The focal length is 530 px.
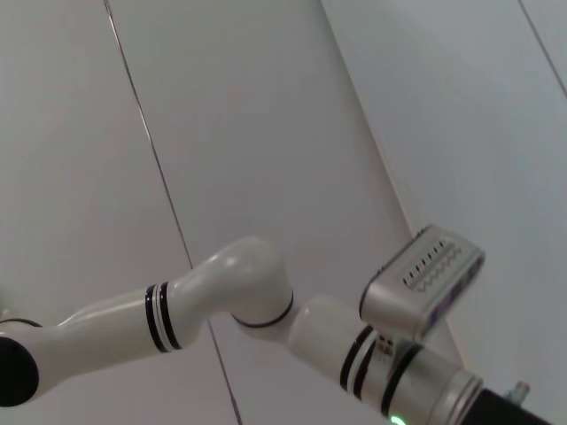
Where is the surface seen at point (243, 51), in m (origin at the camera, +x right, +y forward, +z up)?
(-0.082, 0.948, 0.286)

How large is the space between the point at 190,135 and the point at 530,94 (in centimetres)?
52.3

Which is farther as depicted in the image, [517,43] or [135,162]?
[135,162]

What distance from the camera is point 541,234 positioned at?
65.2cm

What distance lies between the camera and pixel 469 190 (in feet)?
2.446

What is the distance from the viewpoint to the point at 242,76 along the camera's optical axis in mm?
938

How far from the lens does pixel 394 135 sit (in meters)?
0.870

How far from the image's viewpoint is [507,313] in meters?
0.729

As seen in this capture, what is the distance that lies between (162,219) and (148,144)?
0.128m

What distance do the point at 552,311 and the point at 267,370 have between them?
42.4 centimetres

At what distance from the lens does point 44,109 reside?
866mm

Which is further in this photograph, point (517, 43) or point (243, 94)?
point (243, 94)

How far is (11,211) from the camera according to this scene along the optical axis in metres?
0.819

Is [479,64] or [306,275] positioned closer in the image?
[479,64]

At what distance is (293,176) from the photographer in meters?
0.921

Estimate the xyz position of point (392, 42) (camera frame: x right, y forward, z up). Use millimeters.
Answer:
(159, 832, 265)

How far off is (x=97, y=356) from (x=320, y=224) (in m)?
0.491

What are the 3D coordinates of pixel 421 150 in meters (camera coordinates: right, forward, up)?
(0.201, 0.819, 0.096)

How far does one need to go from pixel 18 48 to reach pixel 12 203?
26.3cm

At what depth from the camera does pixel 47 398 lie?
2.516ft

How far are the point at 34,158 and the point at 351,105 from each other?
1.753 ft
